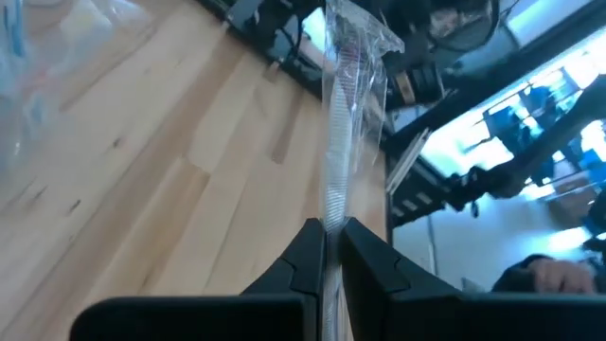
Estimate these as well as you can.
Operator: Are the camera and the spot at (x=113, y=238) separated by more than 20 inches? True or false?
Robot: False.
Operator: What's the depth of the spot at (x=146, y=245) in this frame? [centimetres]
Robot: 29.2 centimetres.
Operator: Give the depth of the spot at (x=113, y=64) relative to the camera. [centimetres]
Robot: 35.9 centimetres.
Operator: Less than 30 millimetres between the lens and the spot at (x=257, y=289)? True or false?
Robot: False.
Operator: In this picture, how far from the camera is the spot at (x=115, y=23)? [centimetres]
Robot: 38.9 centimetres.
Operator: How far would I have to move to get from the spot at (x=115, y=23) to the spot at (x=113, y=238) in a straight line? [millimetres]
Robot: 284 millimetres.
